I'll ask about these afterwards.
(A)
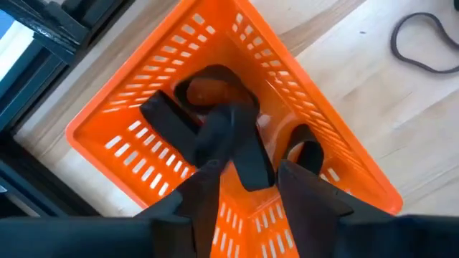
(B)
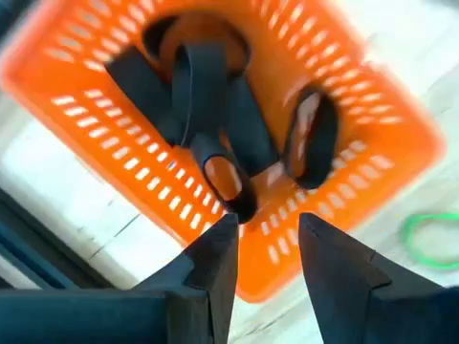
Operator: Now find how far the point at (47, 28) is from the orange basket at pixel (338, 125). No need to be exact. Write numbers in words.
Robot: one hundred thirty-eight millimetres
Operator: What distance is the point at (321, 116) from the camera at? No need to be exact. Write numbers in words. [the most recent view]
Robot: one hundred sixty-three millimetres
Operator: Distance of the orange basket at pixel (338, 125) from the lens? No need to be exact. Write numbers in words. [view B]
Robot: one hundred sixty millimetres
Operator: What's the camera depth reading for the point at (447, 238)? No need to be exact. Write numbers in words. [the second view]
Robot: one hundred ninety-one millimetres
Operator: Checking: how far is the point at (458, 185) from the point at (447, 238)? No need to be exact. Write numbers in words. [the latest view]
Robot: thirty-five millimetres
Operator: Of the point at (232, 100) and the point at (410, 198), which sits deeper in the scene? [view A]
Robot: the point at (410, 198)
